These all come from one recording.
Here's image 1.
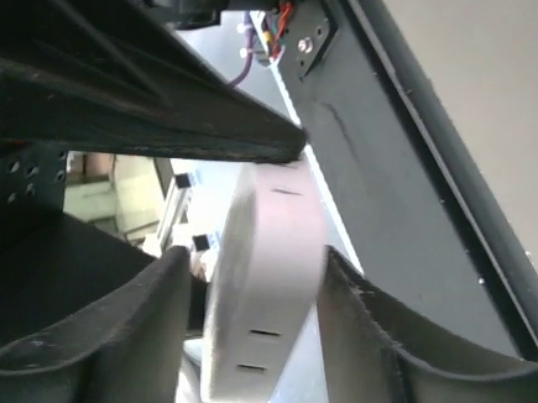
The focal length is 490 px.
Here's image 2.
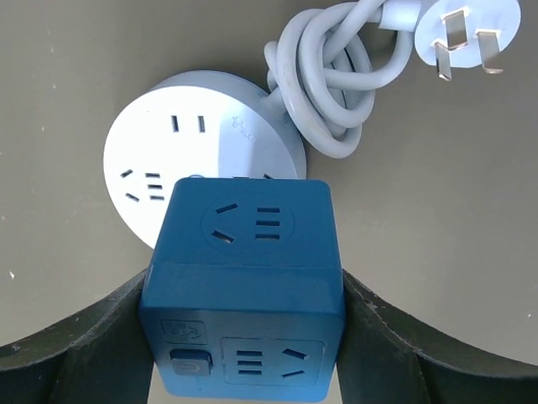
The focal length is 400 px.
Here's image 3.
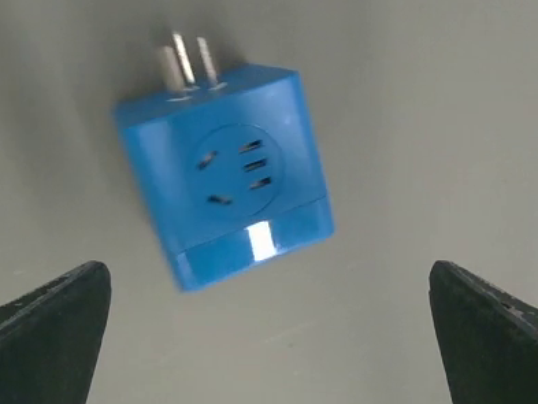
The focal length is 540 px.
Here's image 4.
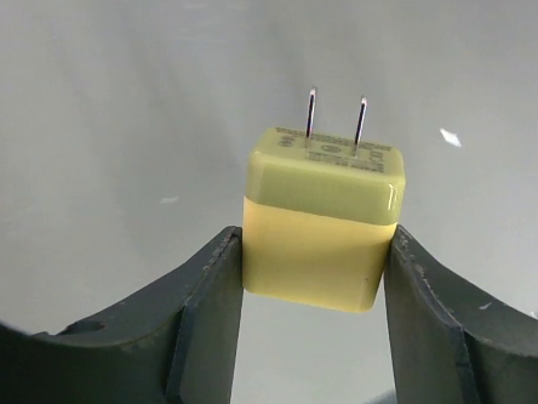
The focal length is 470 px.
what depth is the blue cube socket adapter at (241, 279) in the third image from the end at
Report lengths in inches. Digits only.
4.4
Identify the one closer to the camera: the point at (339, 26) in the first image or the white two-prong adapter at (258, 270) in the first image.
white two-prong adapter at (258, 270) in the first image
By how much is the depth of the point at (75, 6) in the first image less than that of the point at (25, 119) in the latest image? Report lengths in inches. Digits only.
2.9
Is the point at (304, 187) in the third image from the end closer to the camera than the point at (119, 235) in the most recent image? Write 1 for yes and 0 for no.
1
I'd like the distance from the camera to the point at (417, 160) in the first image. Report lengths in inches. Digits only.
13.7
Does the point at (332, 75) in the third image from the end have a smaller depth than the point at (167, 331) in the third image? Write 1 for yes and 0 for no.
1
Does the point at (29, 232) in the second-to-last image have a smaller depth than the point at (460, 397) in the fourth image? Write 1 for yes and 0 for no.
0
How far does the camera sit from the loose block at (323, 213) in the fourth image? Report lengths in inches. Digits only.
4.7
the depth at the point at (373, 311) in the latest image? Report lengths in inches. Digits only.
9.7
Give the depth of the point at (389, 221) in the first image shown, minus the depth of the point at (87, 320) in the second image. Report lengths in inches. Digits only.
11.7
